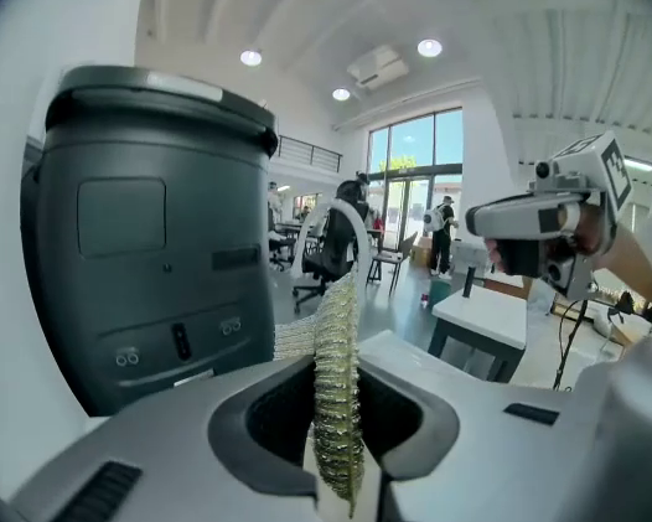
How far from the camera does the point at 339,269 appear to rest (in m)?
1.523

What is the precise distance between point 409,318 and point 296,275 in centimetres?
169.7

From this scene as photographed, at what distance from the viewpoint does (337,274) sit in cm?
152.0

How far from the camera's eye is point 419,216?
5.012 meters

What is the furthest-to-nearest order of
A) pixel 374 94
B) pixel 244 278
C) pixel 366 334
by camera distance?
pixel 374 94
pixel 366 334
pixel 244 278

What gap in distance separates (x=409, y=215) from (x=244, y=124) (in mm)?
5718

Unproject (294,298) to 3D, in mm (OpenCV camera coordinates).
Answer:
(-350, 410, 2022)

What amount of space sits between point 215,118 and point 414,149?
6.111 meters

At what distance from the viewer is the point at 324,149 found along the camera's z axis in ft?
19.445

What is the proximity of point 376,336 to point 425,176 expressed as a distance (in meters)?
5.630

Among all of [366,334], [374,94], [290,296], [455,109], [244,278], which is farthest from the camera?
[374,94]

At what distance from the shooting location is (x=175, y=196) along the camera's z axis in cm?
26.3

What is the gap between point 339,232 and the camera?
1456 millimetres

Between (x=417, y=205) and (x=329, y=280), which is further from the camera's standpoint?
(x=417, y=205)

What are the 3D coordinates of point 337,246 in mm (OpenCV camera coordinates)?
(95, -122, 1520)

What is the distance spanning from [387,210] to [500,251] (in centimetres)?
619.9

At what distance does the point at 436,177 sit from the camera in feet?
14.642

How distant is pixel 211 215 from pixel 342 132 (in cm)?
753.0

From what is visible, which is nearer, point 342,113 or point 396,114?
point 396,114

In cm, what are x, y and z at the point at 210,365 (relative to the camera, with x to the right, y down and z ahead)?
(-26.2, 23.2, 35.1)

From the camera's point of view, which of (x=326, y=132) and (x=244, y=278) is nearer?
(x=244, y=278)

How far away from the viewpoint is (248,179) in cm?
37.6

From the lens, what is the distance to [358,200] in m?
1.429
